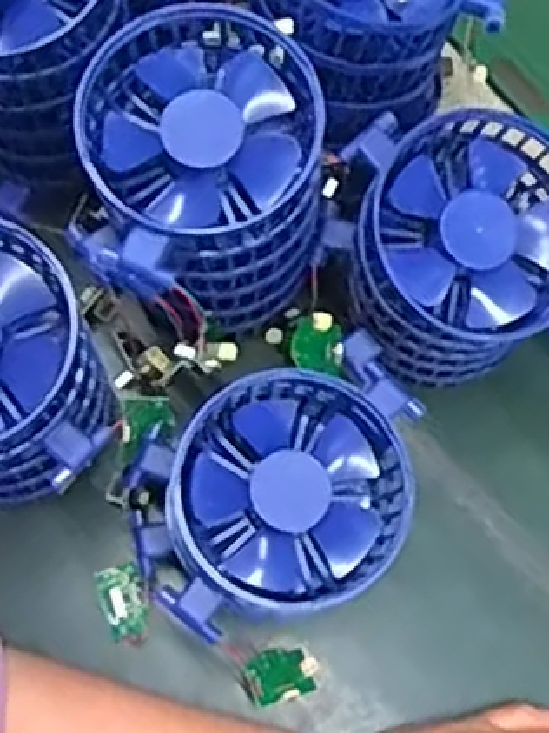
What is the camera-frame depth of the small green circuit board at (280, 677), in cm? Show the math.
Edges: (241, 671), (318, 671)
Real size across the line of sight ≈ 3.4 cm
Size in the image = 318 − 241 = 77 px
Focal length ≈ 1020 px
Depth = focal length × real size / size in the image = 1020 × 3.4 / 77 = 45.0 cm
